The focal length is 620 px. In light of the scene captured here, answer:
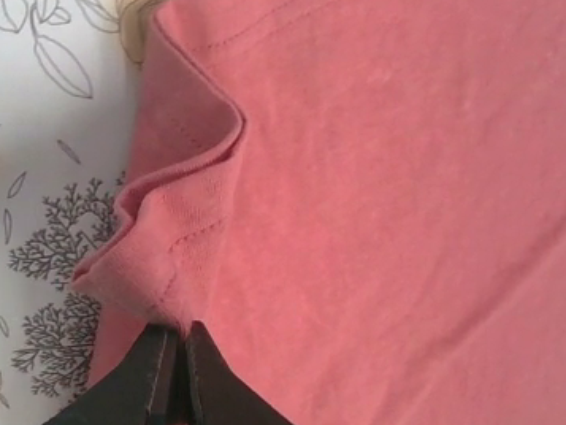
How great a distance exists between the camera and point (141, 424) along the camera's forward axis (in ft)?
0.262

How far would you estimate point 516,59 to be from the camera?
9.96 inches

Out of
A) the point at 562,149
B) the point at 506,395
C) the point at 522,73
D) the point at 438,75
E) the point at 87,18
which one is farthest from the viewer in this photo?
the point at 506,395

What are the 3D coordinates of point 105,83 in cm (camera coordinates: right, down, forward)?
(-4.8, -3.5, 16.6)

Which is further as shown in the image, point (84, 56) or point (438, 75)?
point (438, 75)

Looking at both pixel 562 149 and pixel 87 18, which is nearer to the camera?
pixel 87 18

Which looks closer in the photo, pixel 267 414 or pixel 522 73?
pixel 267 414

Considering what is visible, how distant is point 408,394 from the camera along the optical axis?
0.933ft

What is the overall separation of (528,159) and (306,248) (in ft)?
0.366

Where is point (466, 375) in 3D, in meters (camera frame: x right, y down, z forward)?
(0.086, 0.077, 0.304)

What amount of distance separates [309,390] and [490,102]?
130mm

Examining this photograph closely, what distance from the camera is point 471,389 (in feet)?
1.018

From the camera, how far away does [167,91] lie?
16.8 cm

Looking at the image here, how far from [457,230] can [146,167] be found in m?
0.143

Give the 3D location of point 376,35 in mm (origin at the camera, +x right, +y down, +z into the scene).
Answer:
(29, -56, 211)

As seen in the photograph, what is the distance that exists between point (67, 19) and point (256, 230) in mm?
89

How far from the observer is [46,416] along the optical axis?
0.611 ft

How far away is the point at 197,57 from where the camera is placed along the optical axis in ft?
0.575

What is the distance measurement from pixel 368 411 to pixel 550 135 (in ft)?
0.454

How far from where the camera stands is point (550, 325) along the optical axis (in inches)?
12.96

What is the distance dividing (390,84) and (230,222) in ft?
0.238

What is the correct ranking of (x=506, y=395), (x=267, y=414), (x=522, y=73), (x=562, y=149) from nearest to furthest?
(x=267, y=414), (x=522, y=73), (x=562, y=149), (x=506, y=395)

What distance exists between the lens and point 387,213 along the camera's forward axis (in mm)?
240
